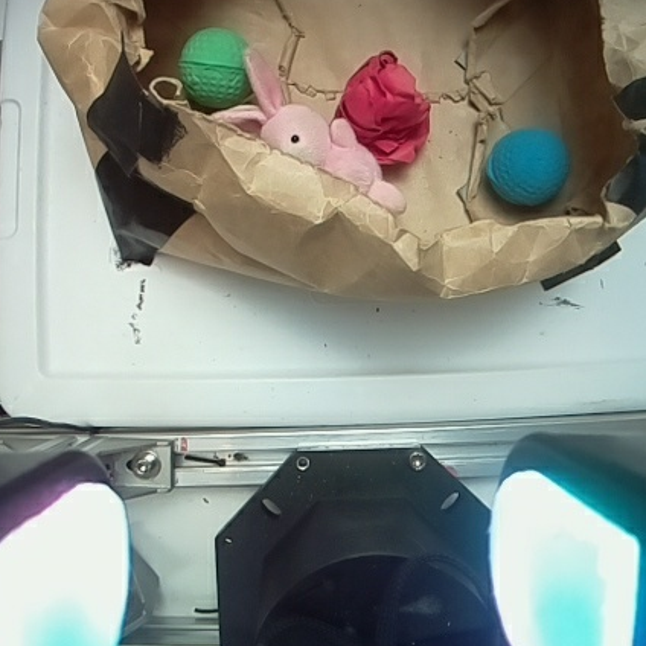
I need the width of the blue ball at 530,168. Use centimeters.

4.1 centimeters

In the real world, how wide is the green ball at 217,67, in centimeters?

3.5 centimeters

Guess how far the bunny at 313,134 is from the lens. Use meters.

0.249 meters

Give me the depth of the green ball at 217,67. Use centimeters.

26.0 centimeters

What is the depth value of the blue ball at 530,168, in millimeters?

255 millimeters

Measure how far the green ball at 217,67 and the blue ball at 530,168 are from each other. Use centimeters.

17.1 centimeters

